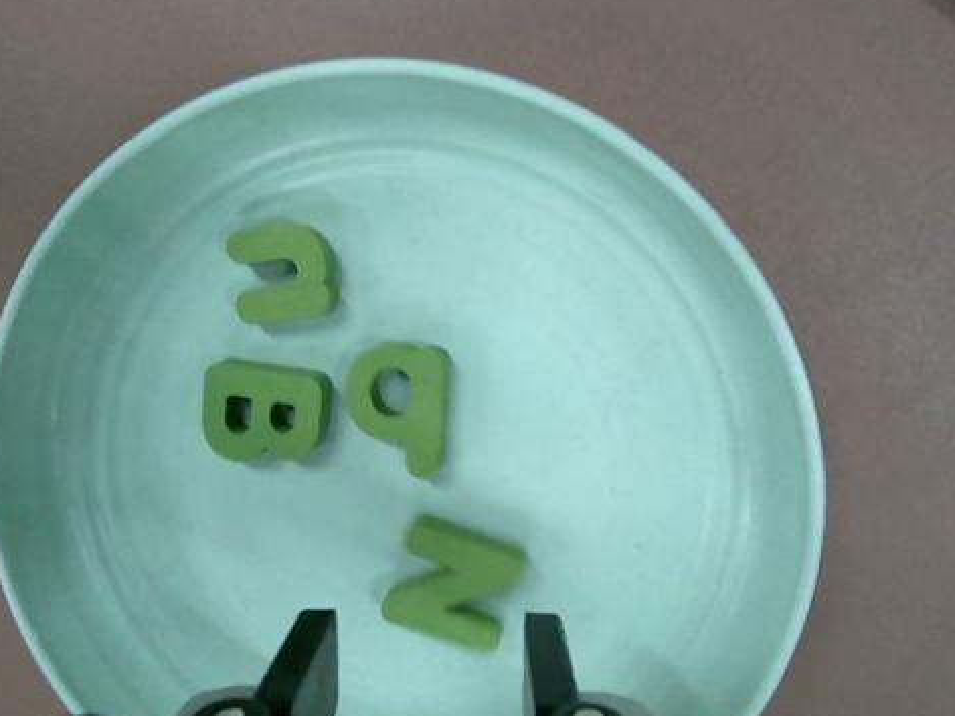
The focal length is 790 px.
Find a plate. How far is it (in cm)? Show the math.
Pixel: (630, 423)
Edges: (29, 644), (752, 263)
Span in the image = √((752 - 29)² + (644 - 263)²) = 817 px
Physical span ≈ 19.2 cm
Distance from the camera = focal length · physical span / span in the image = 790 · 19.2 / 817 = 18.6 cm
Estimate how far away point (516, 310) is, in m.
0.19
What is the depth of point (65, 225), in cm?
17.5
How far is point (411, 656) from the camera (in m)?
0.21
